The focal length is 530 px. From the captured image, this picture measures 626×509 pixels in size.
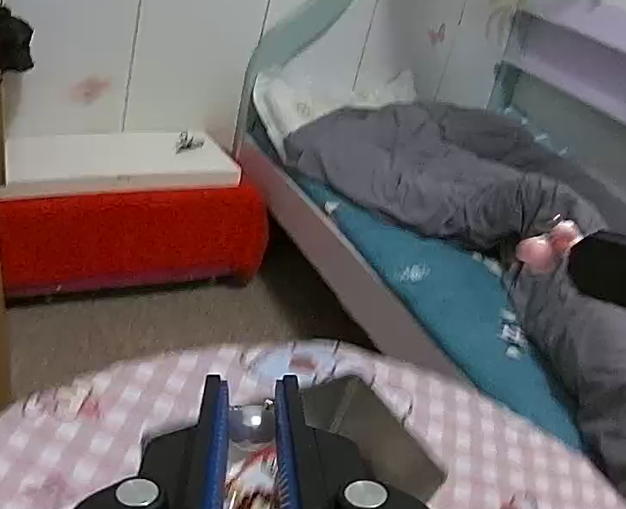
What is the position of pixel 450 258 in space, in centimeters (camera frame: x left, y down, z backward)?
(-32.3, 0.9, -121.4)

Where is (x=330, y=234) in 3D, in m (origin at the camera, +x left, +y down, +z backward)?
(-0.043, -0.048, -1.275)

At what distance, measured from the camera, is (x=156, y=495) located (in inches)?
2.97

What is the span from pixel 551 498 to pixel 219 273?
1293 millimetres

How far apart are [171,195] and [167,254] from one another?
0.607ft

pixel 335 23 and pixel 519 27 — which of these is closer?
pixel 335 23

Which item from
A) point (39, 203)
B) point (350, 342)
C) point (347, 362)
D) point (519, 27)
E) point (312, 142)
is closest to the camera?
point (347, 362)

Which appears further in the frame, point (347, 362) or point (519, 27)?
point (519, 27)

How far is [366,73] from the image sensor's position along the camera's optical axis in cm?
178.4

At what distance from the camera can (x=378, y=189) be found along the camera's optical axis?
1318mm

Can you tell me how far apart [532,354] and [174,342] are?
0.897 m

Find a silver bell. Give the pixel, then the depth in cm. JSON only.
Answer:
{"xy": [249, 418], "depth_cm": 12.0}

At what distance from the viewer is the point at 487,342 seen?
982mm

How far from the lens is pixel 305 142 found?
1.422 metres

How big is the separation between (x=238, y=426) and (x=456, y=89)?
83.45 inches

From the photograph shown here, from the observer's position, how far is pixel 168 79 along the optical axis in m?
1.480

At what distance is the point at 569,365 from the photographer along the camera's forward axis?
0.853 metres

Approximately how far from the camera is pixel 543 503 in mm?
341
